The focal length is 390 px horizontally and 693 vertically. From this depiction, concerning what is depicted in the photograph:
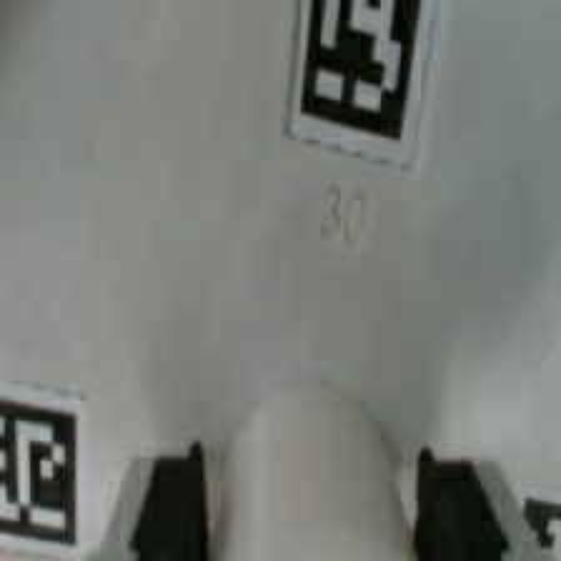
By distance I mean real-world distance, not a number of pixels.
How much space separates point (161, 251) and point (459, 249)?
6.0 cm

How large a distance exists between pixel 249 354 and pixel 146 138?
31 mm

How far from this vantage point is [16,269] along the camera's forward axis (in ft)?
0.26

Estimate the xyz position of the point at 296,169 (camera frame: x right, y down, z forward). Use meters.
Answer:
(0.002, -0.012, 0.077)

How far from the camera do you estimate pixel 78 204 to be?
77mm

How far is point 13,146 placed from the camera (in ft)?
0.24

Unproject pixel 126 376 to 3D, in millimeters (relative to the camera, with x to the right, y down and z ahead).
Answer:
(-33, 12, 83)

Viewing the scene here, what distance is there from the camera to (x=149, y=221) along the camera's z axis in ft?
0.26

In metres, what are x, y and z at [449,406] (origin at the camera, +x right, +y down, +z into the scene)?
(0.036, 0.016, 0.087)

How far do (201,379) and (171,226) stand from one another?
19 millimetres

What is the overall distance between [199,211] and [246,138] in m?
0.01

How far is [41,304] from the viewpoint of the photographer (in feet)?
0.26

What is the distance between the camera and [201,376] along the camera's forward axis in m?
0.08

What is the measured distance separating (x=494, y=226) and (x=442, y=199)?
12mm

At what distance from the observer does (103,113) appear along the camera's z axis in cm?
7.4

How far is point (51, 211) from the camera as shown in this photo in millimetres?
77

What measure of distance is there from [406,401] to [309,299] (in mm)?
26

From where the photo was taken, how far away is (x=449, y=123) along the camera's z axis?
0.251 feet
